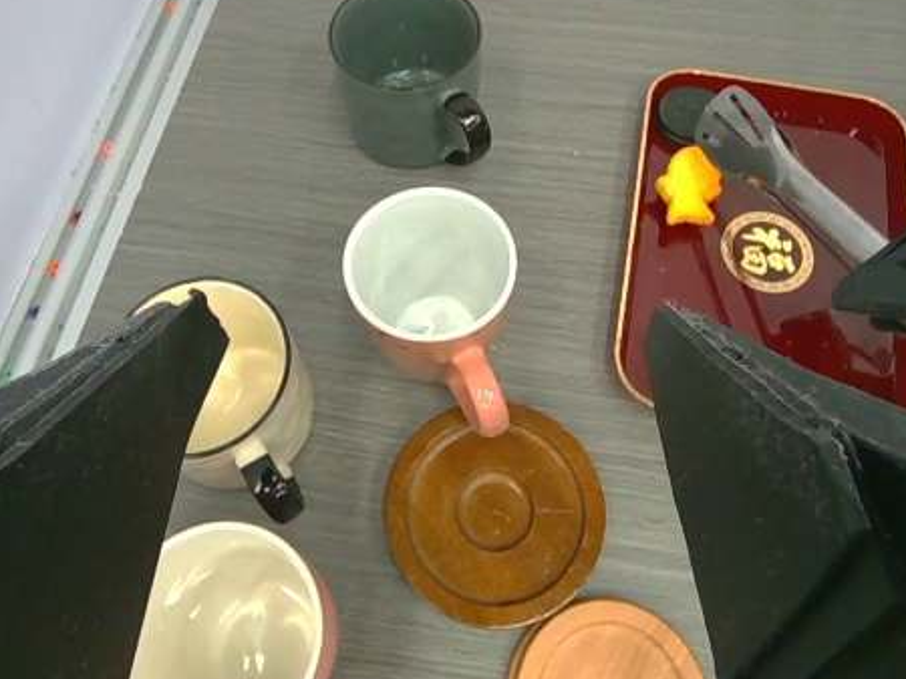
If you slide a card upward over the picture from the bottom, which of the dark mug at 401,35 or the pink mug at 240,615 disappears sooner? the pink mug
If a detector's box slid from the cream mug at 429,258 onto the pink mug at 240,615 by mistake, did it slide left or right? left
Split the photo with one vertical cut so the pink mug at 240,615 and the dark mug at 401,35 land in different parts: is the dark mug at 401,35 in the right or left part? right
